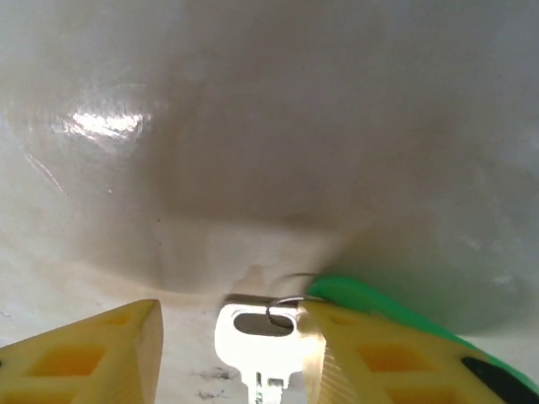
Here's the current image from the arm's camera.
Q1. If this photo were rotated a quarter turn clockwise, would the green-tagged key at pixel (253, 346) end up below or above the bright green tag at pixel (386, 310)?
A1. above

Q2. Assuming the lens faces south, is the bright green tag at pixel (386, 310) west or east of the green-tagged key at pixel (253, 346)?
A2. west

